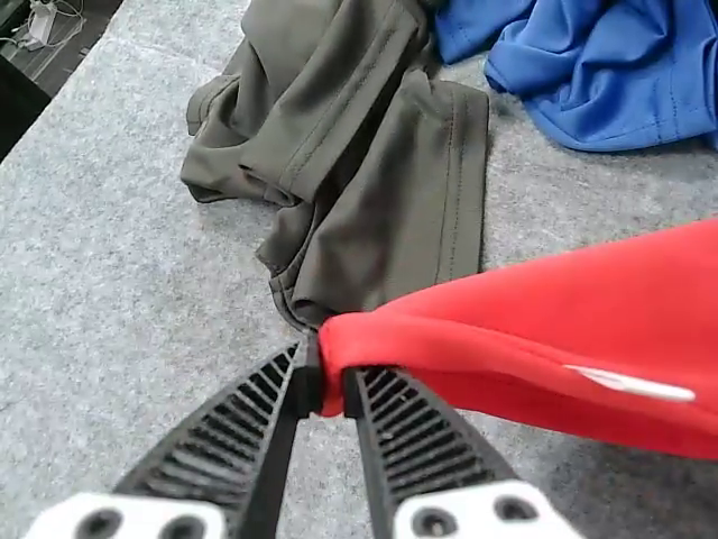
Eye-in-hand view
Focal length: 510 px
The surface at (x=323, y=247) has a depth from the camera of 8.6 in.
When the surface at (x=116, y=356) and the surface at (x=480, y=363) are compared by distance to the camera, the closer is the surface at (x=480, y=363).
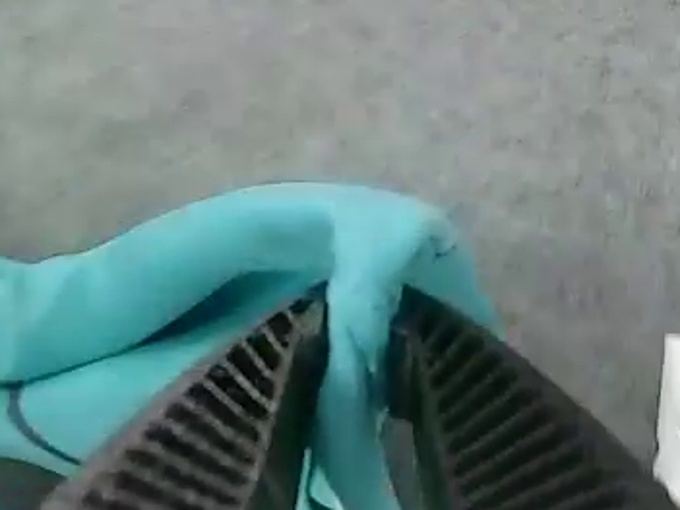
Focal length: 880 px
The surface at (x=235, y=12) has a depth from the camera of 12.7 in.
When the surface at (x=675, y=367) and the surface at (x=458, y=70) are compared by distance to the camera, the closer is the surface at (x=675, y=367).
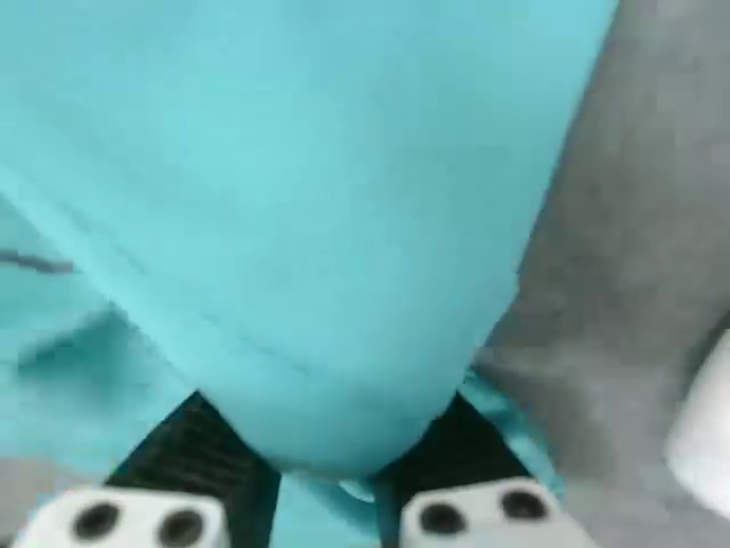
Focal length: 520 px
The surface at (x=662, y=42) has a depth from the camera of 2.9 in.
When the surface at (x=601, y=497) and the surface at (x=671, y=191) are compared by distance to the camera, the closer is the surface at (x=671, y=191).
